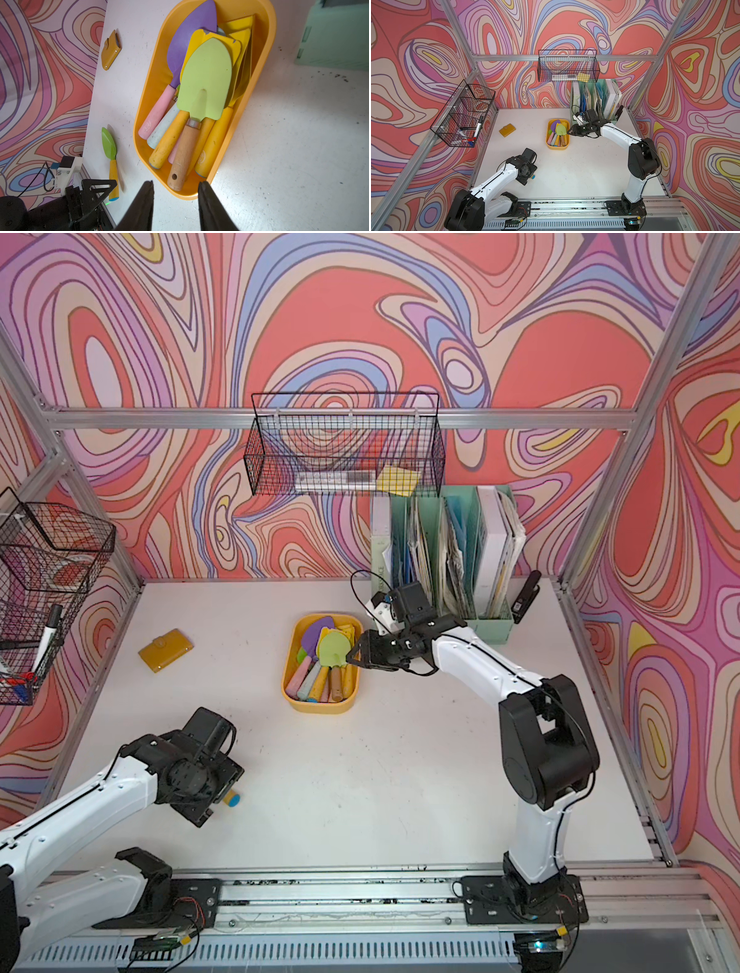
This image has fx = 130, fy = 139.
The gripper tips — how far from the wooden handle at pixel 182,156 in inches? Don't use digits.
Answer: three inches
